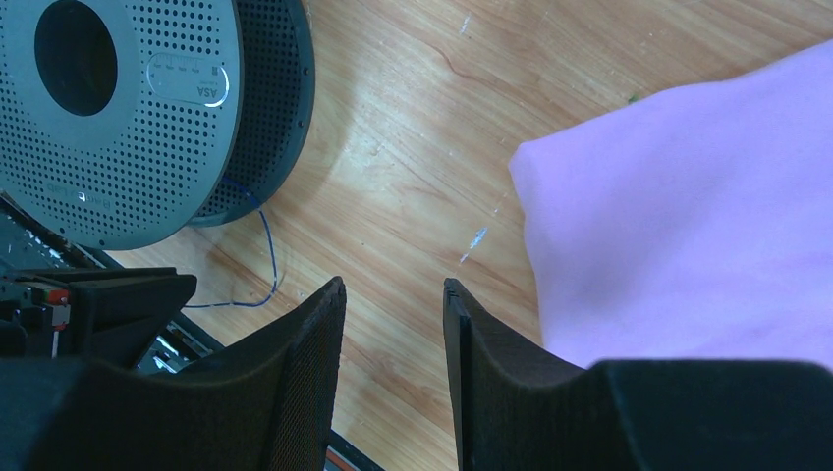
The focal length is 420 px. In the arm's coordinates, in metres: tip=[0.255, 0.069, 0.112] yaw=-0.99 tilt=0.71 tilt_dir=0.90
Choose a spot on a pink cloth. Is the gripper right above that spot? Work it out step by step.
Pink cloth: at (688, 215)
Spot straight below the gripper: (449, 232)
Gap right in the picture ≈ 0.111 m
Gap up in the picture ≈ 0.021 m
Picture right, in the arm's axes = (cos(yaw), sin(yaw)) = (cos(-0.99), sin(-0.99)) = (0.549, -0.836)
Picture up, in the arm's axes = (-sin(yaw), cos(yaw)) = (0.836, 0.549)
Move = gap right · picture right + gap up · picture up = 0.111 · (0.549, -0.836) + 0.021 · (0.836, 0.549) = (0.078, -0.081) m
New position = tip + move = (0.255, 0.069) + (0.078, -0.081) = (0.333, -0.012) m
Length of the move = √(0.078² + (-0.081)²) = 0.112 m
Lined up (within 0.02 m)? 0.112 ≥ 0.02, so no
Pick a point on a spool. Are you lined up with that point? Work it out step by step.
Spool: at (118, 128)
Spot straight below the gripper: (449, 232)
Gap right in the picture ≈ -0.157 m
Gap up in the picture ≈ 0.060 m
Picture right, in the arm's axes = (cos(yaw), sin(yaw)) = (cos(-0.99), sin(-0.99)) = (0.549, -0.836)
Picture up, in the arm's axes = (-sin(yaw), cos(yaw)) = (0.836, 0.549)
Move = gap right · picture right + gap up · picture up = -0.157 · (0.549, -0.836) + 0.060 · (0.836, 0.549) = (-0.036, 0.164) m
New position = tip + move = (0.255, 0.069) + (-0.036, 0.164) = (0.219, 0.233) m
Length of the move = √((-0.036)² + 0.164²) = 0.168 m
Lined up (within 0.02 m)? 0.168 ≥ 0.02, so no
